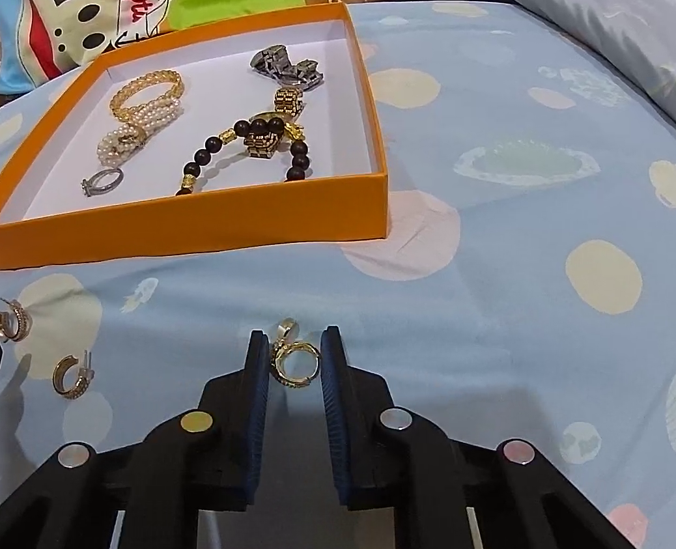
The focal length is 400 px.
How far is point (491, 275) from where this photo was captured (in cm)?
13.8

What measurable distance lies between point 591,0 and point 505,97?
16.9 centimetres

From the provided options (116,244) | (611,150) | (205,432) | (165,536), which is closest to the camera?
(165,536)

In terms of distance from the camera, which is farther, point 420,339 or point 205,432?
point 420,339

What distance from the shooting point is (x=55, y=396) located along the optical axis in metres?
0.123

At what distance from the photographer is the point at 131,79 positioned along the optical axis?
0.889ft

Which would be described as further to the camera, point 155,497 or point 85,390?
point 85,390

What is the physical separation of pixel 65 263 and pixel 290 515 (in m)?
0.145

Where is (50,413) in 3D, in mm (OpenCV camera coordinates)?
(-107, 56, 119)

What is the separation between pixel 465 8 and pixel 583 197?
25.3 cm

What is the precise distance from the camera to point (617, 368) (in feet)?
0.361

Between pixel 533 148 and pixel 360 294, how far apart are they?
0.384 ft

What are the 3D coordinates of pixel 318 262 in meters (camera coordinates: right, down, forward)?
(-0.007, -0.004, 0.146)

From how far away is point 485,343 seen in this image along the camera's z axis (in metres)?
0.123

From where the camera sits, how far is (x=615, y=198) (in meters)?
0.151

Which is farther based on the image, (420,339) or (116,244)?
(116,244)

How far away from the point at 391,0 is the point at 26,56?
0.428m

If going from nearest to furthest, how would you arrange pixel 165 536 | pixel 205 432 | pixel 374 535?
pixel 165 536
pixel 205 432
pixel 374 535

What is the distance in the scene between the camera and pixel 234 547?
9.3 centimetres

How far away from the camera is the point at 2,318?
142 millimetres

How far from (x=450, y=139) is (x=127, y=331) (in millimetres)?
167

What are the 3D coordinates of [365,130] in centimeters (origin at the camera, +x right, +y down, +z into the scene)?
(1.4, -7.0, 18.9)

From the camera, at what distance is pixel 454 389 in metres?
0.116
